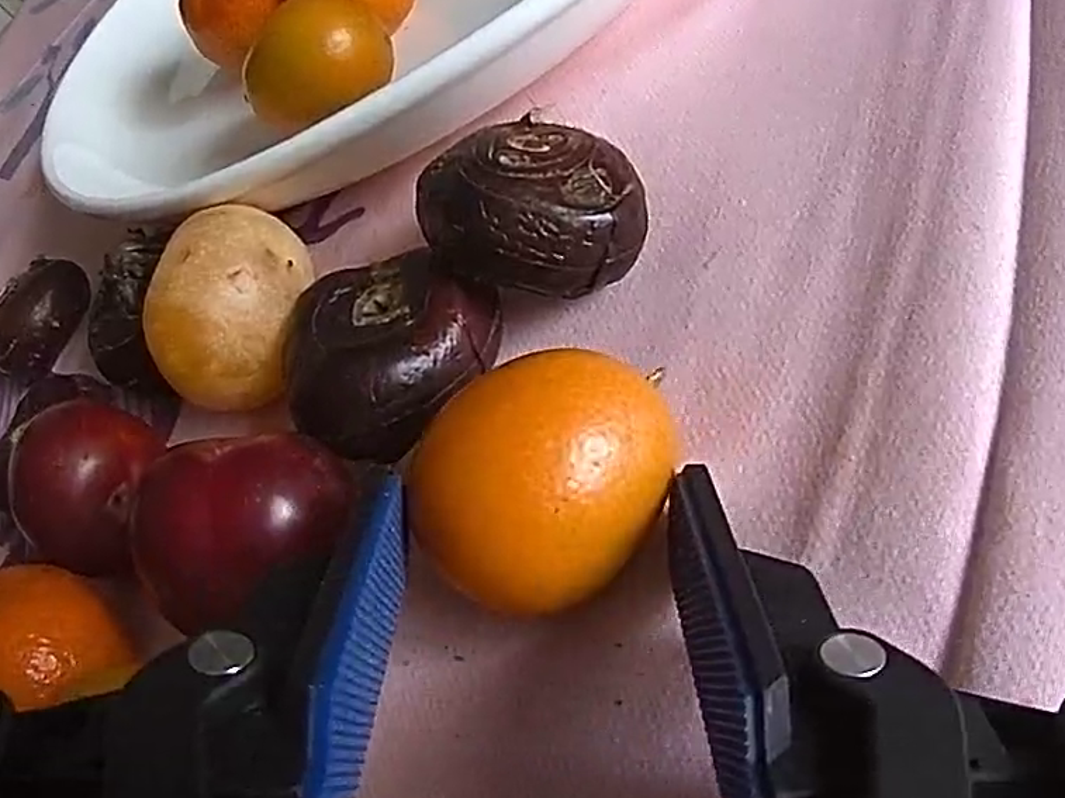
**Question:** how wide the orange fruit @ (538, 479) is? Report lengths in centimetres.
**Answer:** 3.3 cm.

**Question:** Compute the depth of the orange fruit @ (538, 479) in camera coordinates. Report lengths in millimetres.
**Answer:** 110 mm.

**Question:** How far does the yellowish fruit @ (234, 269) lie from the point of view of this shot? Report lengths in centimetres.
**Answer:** 16.5 cm.

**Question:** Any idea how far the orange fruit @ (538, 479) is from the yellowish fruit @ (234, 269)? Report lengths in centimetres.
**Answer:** 8.6 cm.

